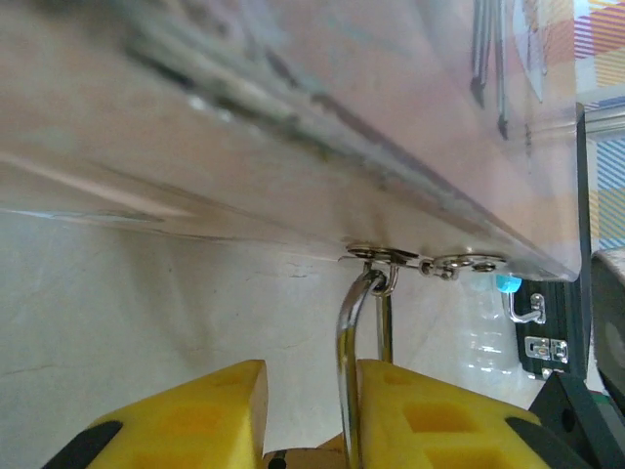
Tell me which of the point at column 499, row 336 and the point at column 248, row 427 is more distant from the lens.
The point at column 499, row 336.

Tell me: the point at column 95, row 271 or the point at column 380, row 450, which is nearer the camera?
The point at column 380, row 450.

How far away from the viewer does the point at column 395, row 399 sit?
2.7 inches.

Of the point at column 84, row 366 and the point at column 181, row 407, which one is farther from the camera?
The point at column 84, row 366.

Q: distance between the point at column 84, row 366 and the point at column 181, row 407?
1.5 inches.

